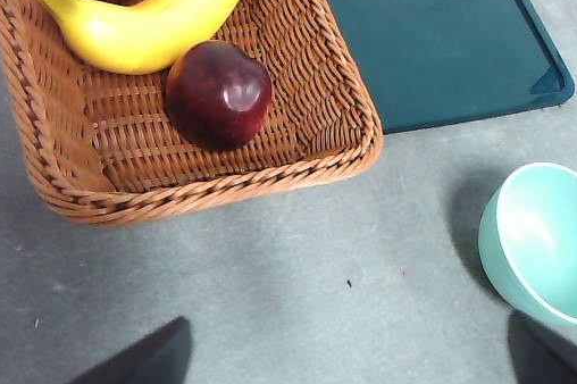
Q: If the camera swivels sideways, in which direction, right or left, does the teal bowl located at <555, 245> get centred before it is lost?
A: right
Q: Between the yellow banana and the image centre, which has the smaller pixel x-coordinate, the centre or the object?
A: the object
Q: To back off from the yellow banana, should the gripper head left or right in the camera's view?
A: right
